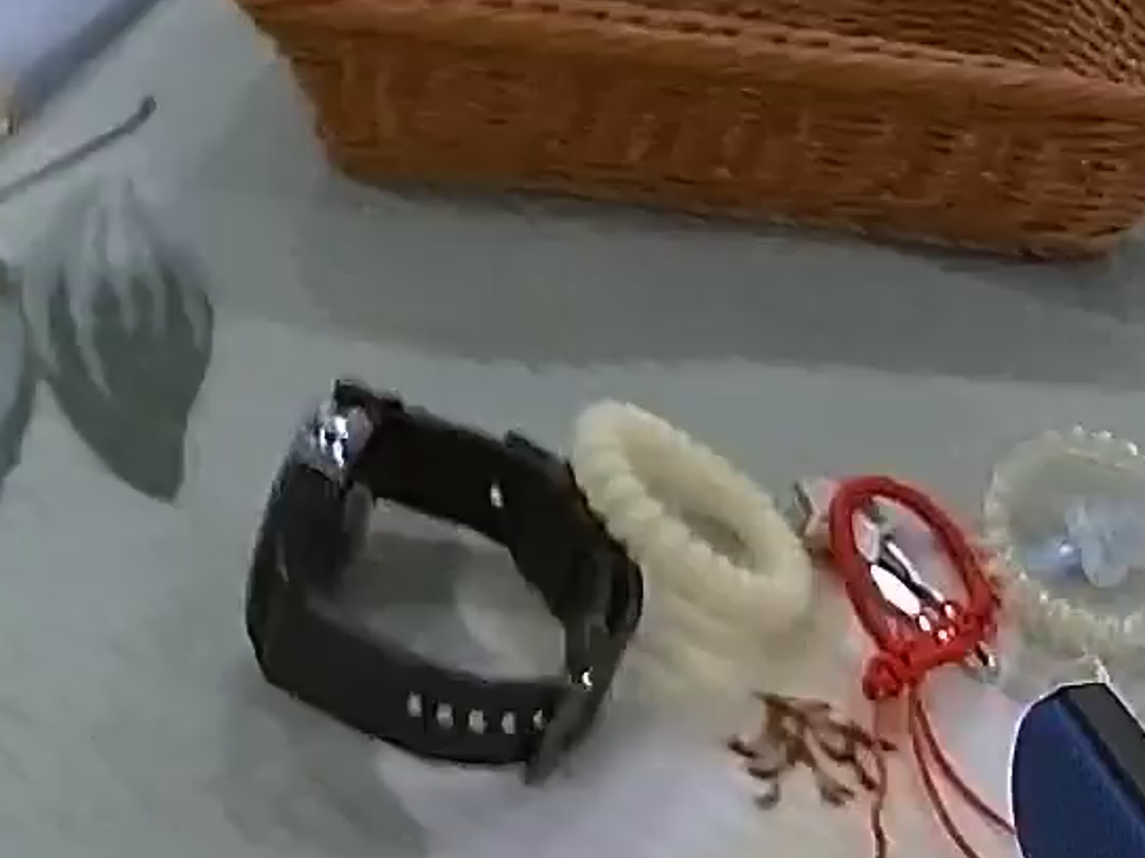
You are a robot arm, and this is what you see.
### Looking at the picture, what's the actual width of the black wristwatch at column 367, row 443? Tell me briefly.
I'd put it at 6.0 cm.

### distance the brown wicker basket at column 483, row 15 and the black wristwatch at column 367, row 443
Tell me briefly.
Just about 13.1 cm.

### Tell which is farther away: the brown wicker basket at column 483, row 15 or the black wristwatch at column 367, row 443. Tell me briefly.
That would be the brown wicker basket.

